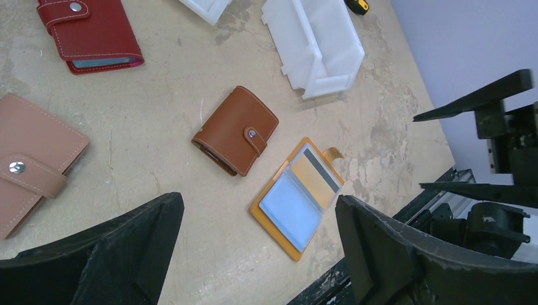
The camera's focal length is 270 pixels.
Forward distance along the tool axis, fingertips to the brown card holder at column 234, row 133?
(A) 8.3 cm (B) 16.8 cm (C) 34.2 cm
(B)
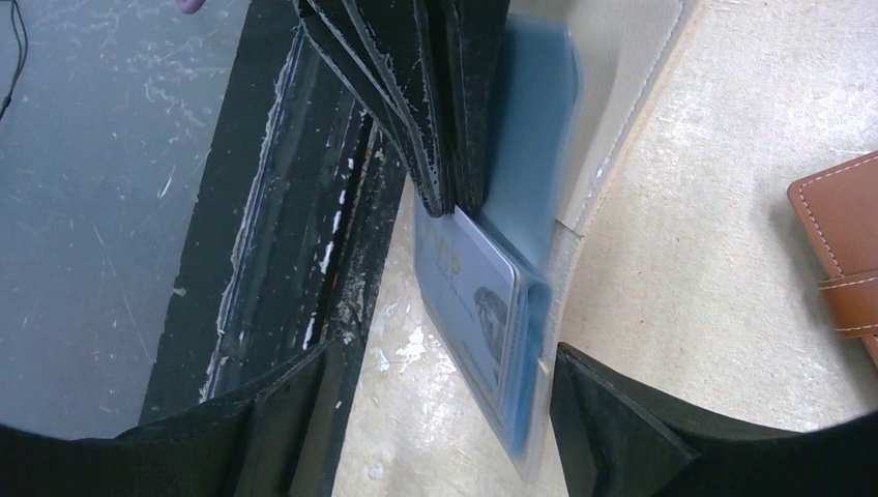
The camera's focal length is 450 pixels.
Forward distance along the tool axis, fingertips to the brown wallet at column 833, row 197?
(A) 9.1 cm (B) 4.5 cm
(B)
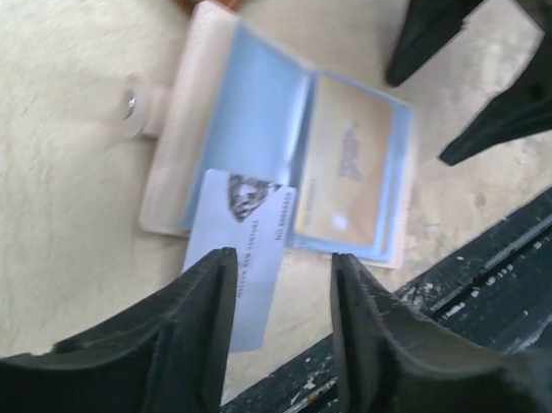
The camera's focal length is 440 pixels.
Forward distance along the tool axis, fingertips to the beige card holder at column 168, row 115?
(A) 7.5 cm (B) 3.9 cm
(A)
